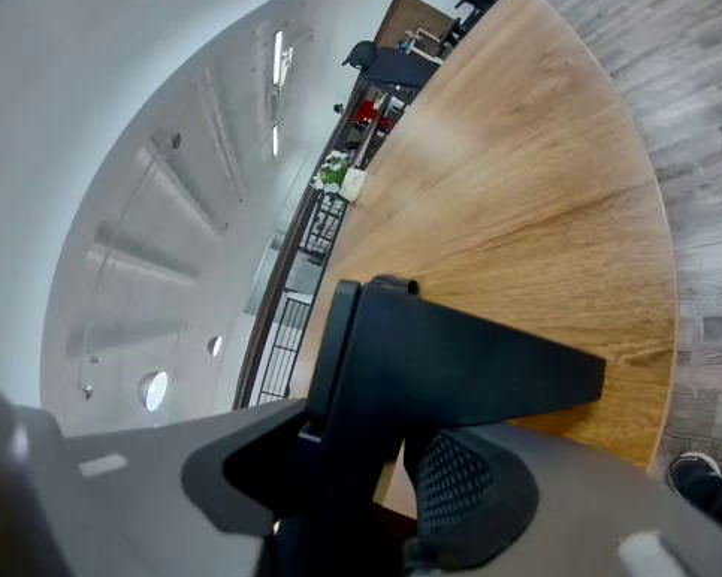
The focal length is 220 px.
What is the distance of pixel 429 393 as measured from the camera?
6.6 cm

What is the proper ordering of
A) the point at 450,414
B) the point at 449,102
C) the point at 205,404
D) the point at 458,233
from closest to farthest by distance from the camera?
the point at 450,414 < the point at 458,233 < the point at 449,102 < the point at 205,404

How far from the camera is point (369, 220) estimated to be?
1.742 feet

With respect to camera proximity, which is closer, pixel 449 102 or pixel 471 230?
pixel 471 230

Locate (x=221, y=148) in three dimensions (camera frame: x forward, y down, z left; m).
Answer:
(3.937, -3.002, 2.960)

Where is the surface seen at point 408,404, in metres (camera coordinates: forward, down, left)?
(0.066, 0.037, -0.015)

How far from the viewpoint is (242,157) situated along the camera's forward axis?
492.1 cm

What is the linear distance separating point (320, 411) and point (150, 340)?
588.0 centimetres

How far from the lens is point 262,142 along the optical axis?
5.11 meters

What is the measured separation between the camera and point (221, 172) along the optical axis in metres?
4.54

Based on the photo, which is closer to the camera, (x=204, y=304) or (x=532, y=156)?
(x=532, y=156)

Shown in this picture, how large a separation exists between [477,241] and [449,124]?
244mm

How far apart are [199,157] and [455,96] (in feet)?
16.61

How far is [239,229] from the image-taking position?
5.56 metres

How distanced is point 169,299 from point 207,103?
13.297ft

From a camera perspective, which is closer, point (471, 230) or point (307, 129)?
point (471, 230)

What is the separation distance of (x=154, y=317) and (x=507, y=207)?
19.010 feet

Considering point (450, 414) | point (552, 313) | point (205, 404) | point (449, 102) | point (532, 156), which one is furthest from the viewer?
point (205, 404)

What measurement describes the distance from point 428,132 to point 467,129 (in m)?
0.15

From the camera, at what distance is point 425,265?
23.3cm

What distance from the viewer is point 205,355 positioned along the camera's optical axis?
16.555 feet

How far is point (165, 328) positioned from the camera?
4.23 meters

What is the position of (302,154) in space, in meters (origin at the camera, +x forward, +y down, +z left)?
(5.296, -3.488, 1.509)
